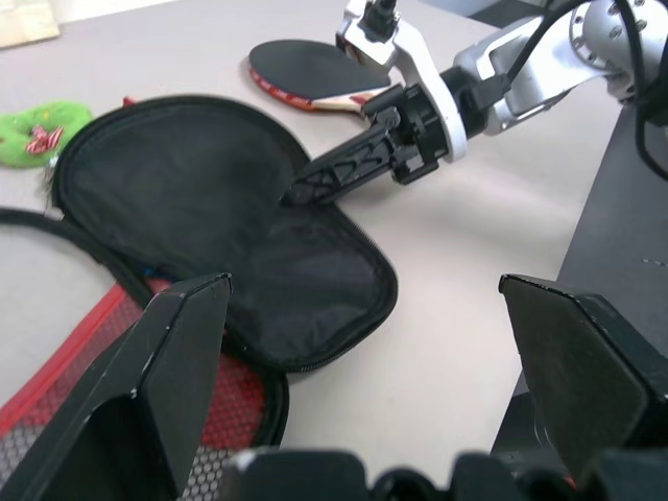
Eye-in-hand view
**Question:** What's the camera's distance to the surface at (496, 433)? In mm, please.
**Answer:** roughly 207 millimeters

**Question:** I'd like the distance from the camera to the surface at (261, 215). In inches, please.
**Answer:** roughly 11.2 inches

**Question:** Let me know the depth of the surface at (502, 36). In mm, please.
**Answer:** roughly 264 millimeters

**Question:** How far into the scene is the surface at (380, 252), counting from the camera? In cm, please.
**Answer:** roughly 28.0 centimeters

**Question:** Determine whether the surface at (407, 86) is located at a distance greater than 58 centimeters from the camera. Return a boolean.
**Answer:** false

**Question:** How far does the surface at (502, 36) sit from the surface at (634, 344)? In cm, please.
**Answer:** roughly 25.9 centimeters

